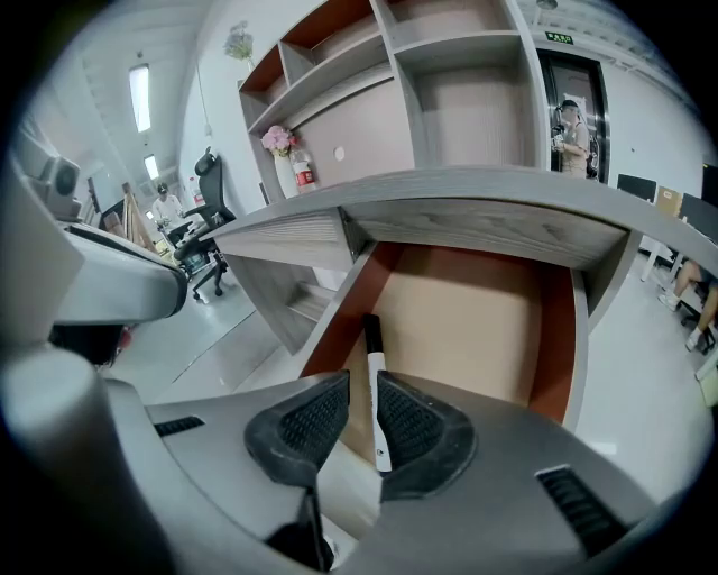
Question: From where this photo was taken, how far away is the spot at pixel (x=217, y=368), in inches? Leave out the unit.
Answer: 25.8

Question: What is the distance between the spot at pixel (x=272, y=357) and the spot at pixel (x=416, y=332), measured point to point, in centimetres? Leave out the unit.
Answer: 102.4

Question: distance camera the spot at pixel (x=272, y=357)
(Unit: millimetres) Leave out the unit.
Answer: 903

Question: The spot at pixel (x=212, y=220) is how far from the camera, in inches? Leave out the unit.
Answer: 37.0

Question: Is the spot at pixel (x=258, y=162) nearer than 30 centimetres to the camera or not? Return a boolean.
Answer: False

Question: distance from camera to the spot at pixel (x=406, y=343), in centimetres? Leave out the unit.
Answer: 15.5

